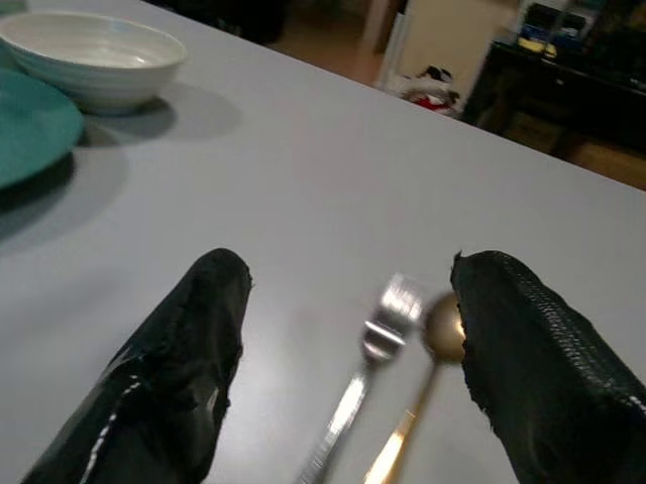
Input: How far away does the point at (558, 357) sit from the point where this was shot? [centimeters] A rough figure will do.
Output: 6 centimeters
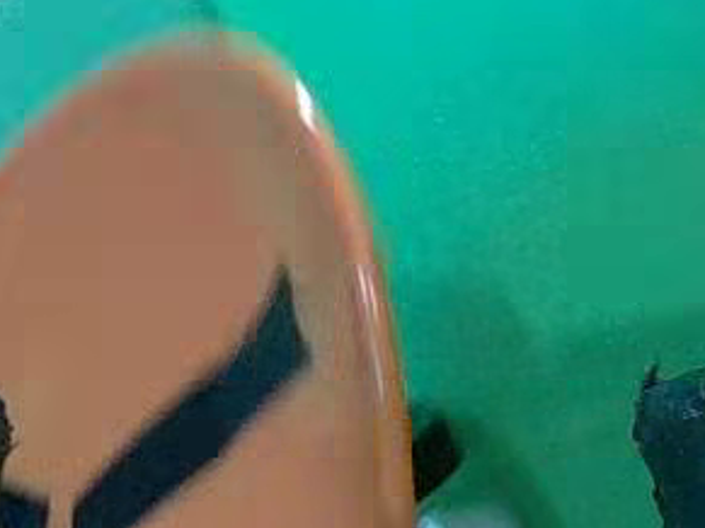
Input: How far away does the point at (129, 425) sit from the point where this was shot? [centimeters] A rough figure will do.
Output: 22 centimeters
